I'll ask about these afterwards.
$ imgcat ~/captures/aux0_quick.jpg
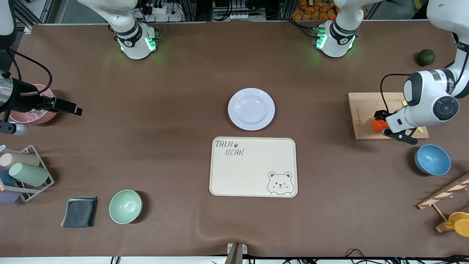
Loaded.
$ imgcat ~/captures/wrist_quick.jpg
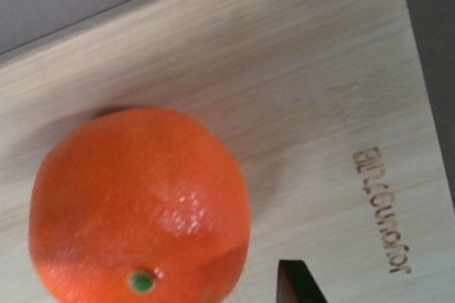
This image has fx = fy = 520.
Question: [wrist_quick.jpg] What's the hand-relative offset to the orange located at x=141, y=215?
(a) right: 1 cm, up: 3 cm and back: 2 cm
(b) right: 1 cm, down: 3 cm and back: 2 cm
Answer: (a) right: 1 cm, up: 3 cm and back: 2 cm

